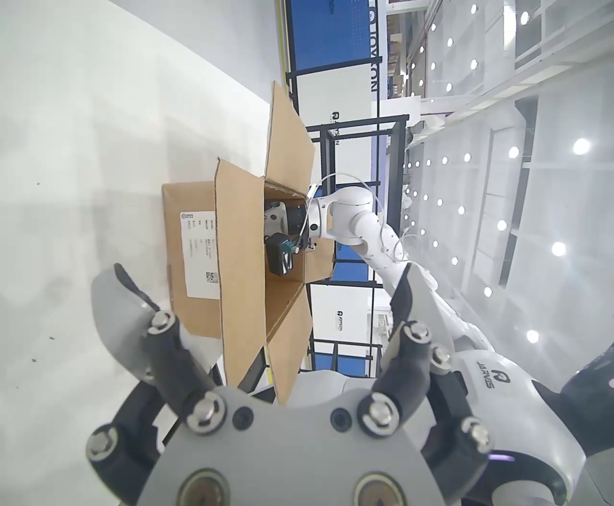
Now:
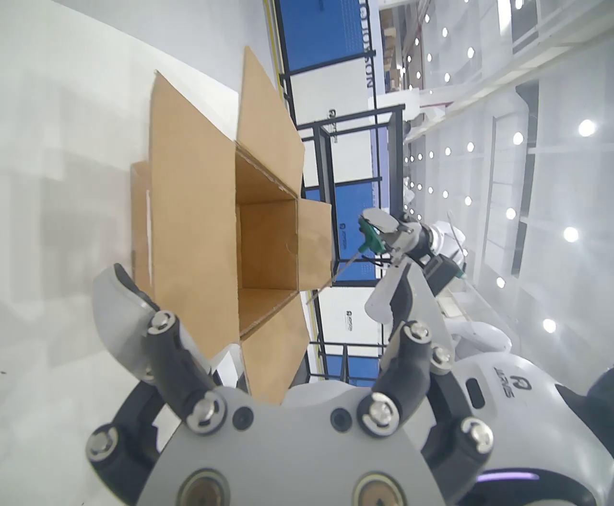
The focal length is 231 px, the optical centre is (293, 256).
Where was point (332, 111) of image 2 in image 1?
[335, 113]
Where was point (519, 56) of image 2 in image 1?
[521, 72]
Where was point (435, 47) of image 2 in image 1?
[439, 56]
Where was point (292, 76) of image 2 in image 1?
[298, 76]
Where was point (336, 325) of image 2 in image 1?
[327, 324]
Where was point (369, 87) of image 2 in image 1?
[372, 91]
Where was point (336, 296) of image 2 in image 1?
[329, 295]
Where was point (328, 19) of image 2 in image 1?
[338, 22]
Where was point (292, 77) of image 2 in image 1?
[299, 77]
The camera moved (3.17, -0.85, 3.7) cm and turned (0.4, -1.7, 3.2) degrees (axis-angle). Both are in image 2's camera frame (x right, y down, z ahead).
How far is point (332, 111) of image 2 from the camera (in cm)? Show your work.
Match in image 1: (335, 113)
Lens distortion: small
Without the rotation = (335, 113) rotated by (-0.4, 1.7, -3.2) degrees = (334, 112)
Parallax in x = 334 - 332 = 2 px, too small to triangulate
Estimated depth ≈ 276.7 cm
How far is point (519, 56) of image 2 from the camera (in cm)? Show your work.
Match in image 1: (521, 72)
Lens distortion: too large to triangulate
Estimated depth ≈ 283.9 cm
